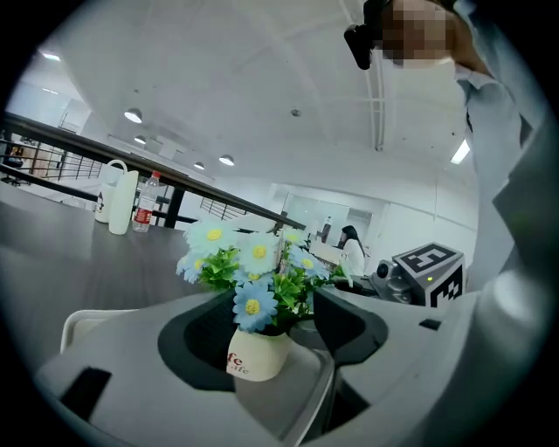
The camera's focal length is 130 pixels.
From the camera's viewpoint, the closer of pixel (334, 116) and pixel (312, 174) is pixel (334, 116).
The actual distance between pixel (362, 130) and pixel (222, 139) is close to 4.5 metres.
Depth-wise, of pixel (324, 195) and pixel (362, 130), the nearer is pixel (362, 130).
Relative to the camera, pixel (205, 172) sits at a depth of 5.6 metres.
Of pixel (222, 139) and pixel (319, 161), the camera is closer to pixel (319, 161).
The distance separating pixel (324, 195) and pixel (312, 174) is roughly 1.7 metres.
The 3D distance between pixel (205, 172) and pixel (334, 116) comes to 5.8 metres.
